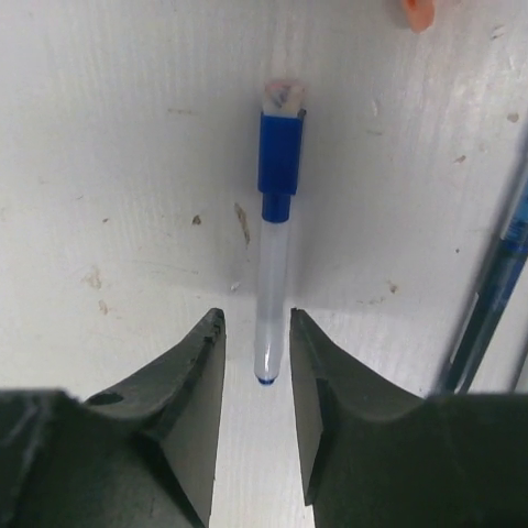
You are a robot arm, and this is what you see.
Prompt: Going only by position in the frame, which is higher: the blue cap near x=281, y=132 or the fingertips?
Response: In the frame, the blue cap near x=281, y=132 appears higher than the fingertips.

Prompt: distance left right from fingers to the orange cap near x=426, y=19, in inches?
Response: Looks like 1.7in to the right.

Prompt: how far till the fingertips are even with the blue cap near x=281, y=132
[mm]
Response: Close to 22mm.

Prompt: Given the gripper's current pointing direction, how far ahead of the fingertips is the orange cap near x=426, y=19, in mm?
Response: Approximately 36mm.

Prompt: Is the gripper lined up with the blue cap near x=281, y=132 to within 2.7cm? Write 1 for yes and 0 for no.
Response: 0

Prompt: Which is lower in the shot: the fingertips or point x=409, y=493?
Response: In the shot, point x=409, y=493 appears lower than the fingertips.

